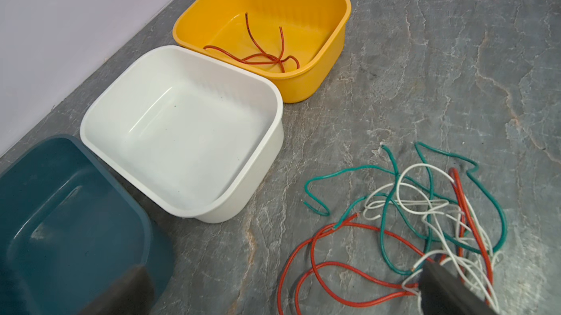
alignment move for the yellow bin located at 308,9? 4.9 cm to the right and 5.4 cm up, roughly.
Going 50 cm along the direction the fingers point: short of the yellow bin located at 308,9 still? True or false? False.
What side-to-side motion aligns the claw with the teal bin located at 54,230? 27.7 cm to the left or so.
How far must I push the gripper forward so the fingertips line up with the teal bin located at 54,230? 18.9 cm.
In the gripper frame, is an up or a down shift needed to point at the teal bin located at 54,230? In the tool frame, pointing straight at the teal bin located at 54,230 requires the gripper to move down.
